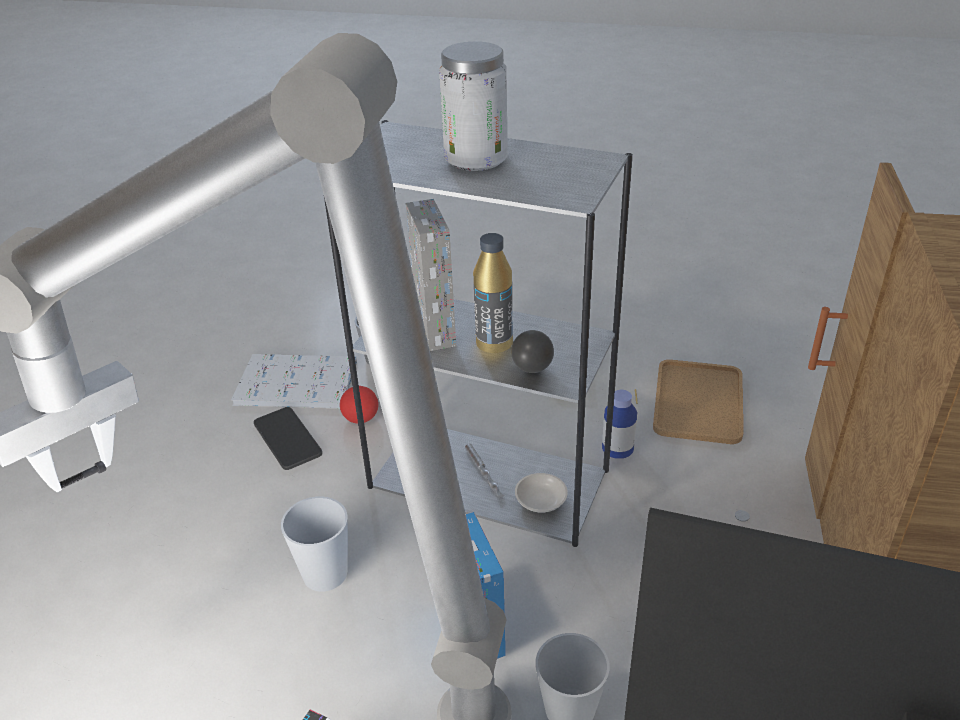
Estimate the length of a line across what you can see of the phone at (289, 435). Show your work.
True span ≈ 6.9 cm
Edge pixels: (270, 449), (304, 426)
Apparent span = √((304 - 270)² + (449 - 426)²) = 41 px
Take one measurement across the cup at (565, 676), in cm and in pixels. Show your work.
True span ≈ 8.3 cm
Edge pixels: (538, 676), (607, 676)
Apparent span = 607 - 538 = 69 px
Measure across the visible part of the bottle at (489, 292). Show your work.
True span ≈ 4.9 cm
Edge pixels: (474, 293), (511, 292)
Apparent span = √((511 - 474)² + (293 - 292)²) = 37 px
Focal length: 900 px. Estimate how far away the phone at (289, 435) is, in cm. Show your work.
Distance from the camera = focal length × true span / apparent span = 900 × 6.9 / 41 = 151.5 cm
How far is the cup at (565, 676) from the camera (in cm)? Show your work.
Distance from the camera = focal length × true span / apparent span = 900 × 8.3 / 69 = 108.3 cm
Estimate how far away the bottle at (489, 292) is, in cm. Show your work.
Distance from the camera = focal length × true span / apparent span = 900 × 4.9 / 37 = 119.2 cm
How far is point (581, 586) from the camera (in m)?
1.255
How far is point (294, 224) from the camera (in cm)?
211.9
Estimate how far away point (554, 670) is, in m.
1.104
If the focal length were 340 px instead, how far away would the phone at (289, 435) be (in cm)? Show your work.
Distance from the camera = focal length × true span / apparent span = 340 × 6.9 / 41 = 57.2 cm
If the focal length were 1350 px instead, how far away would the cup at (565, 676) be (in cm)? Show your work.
Distance from the camera = focal length × true span / apparent span = 1350 × 8.3 / 69 = 162.4 cm
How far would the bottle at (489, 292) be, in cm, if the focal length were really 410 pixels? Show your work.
Distance from the camera = focal length × true span / apparent span = 410 × 4.9 / 37 = 54.3 cm
